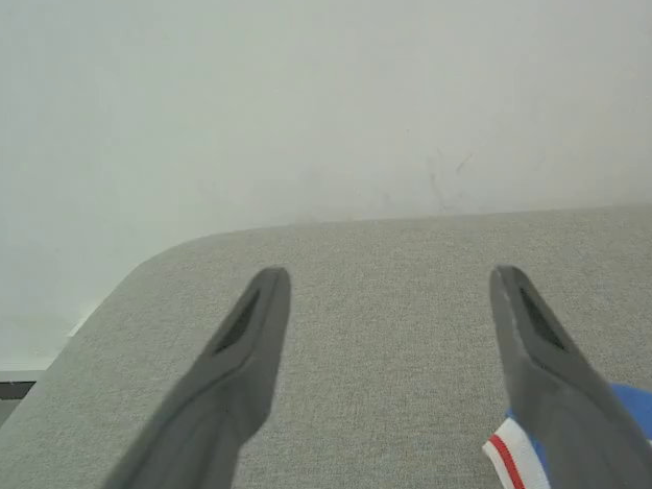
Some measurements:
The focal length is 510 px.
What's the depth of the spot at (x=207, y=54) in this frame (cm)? 57.2 cm.
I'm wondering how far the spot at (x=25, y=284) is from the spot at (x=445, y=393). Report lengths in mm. 731 mm.
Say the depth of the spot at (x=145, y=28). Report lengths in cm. 56.8 cm.
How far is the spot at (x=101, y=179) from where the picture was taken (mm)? 689 mm.
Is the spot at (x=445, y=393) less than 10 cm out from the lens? No.
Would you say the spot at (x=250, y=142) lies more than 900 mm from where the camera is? No.
